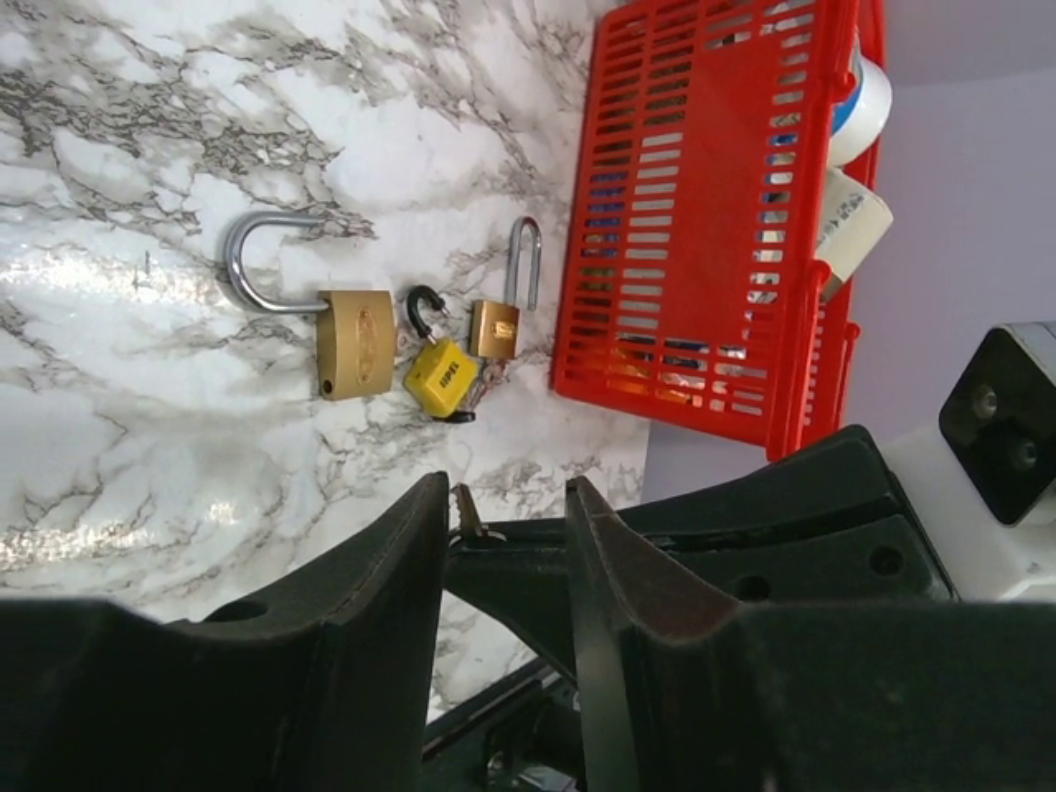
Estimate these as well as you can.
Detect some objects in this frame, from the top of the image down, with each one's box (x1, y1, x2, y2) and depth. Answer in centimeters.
- red plastic basket: [553, 0, 883, 459], 55.1 cm
- white tape roll: [827, 58, 893, 167], 63.2 cm
- white box: [815, 168, 893, 300], 65.7 cm
- brass padlock: [224, 211, 396, 401], 39.4 cm
- brass padlock: [469, 216, 541, 360], 52.6 cm
- yellow padlock: [404, 285, 478, 419], 45.6 cm

